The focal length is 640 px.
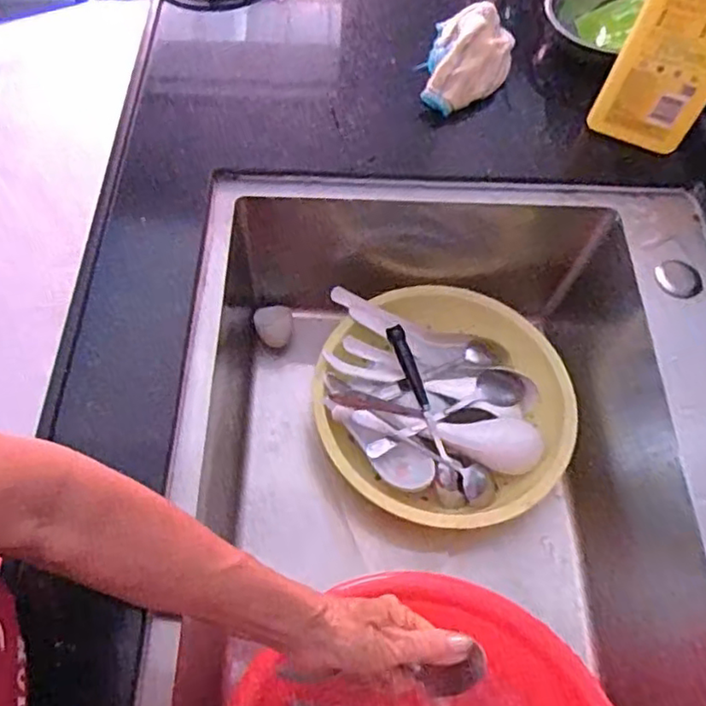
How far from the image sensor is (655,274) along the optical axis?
23.00 inches

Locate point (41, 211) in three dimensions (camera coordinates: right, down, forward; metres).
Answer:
(-0.802, -0.365, 1.551)

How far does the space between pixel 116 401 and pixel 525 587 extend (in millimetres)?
424

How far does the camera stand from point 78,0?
1914 mm

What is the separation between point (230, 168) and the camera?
1.985 ft

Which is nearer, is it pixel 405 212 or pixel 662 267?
pixel 662 267

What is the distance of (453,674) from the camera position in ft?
1.476

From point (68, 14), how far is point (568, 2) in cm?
182.5

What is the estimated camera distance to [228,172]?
0.605 meters

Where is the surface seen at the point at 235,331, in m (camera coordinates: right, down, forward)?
(-0.142, -0.026, 0.750)

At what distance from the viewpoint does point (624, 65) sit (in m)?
0.584

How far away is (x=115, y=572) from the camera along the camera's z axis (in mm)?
369

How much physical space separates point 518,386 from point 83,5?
6.524 ft

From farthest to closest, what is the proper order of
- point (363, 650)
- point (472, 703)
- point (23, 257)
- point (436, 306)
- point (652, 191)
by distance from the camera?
1. point (23, 257)
2. point (436, 306)
3. point (652, 191)
4. point (472, 703)
5. point (363, 650)

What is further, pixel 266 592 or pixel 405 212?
pixel 405 212

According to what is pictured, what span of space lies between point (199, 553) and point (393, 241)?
48.1 centimetres

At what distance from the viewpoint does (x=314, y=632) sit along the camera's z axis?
0.421m

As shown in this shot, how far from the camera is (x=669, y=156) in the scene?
63.4 centimetres

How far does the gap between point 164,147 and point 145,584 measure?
415 mm

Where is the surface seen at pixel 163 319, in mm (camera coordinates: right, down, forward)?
(-161, -28, 525)

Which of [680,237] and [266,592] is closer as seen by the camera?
[266,592]

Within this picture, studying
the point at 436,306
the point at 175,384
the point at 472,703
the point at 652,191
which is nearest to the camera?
the point at 175,384

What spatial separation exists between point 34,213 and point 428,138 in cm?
127.5
